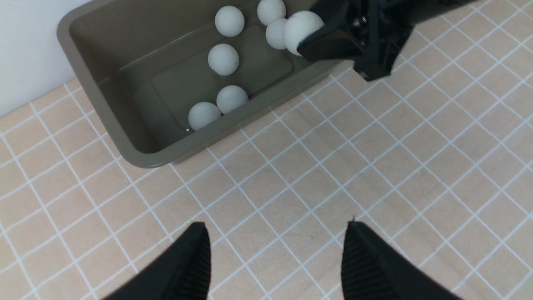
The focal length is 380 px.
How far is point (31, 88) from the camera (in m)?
0.48
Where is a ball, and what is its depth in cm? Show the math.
Pixel: (222, 57)
Opposite edges: (212, 48), (235, 70)
Apparent size = √((235 − 212)² + (70 − 48)²) = 32 px
Real size ≈ 3.9 cm
Depth = focal length × real size / apparent size = 380 × 3.9 / 32 = 46.3 cm
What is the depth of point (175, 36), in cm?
52.2
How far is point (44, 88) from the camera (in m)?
0.49
